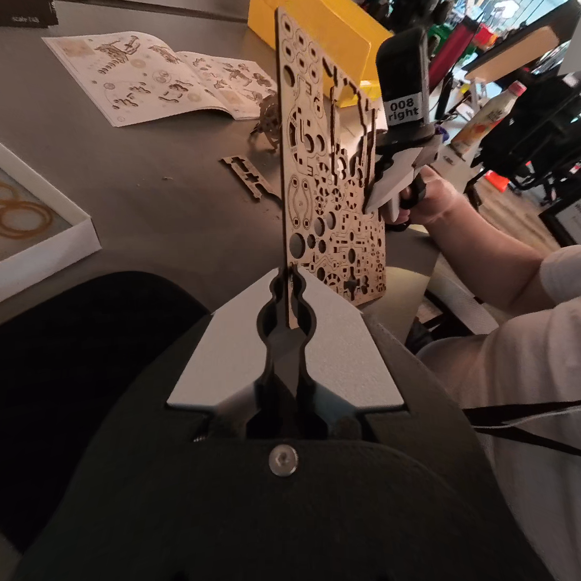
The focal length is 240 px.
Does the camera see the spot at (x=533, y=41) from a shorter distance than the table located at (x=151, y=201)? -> No.
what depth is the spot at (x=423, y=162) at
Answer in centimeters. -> Approximately 23.5 centimeters.
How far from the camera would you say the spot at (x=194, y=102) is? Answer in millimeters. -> Approximately 282 millimeters.
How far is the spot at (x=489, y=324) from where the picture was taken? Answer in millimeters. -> Approximately 521 millimeters.
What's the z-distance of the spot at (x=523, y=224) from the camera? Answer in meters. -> Approximately 2.720 meters.
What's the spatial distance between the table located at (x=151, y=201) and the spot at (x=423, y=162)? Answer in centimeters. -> Approximately 25.6 centimeters.
